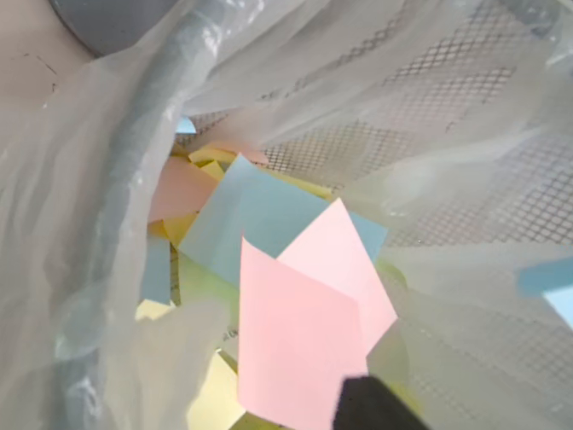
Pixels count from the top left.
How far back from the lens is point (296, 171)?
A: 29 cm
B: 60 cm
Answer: A: 29 cm
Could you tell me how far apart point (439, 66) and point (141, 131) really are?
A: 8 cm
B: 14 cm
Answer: B: 14 cm
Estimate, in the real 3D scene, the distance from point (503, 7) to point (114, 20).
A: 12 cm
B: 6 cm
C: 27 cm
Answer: C: 27 cm
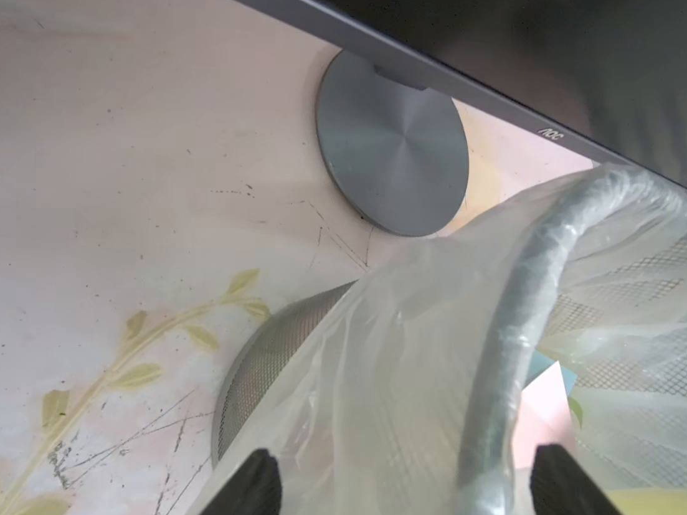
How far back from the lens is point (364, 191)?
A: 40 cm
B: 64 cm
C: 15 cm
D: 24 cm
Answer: A: 40 cm
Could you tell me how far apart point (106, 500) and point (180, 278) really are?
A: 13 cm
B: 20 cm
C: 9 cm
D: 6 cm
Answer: A: 13 cm
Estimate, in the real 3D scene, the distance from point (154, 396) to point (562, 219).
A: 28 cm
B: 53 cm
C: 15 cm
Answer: A: 28 cm
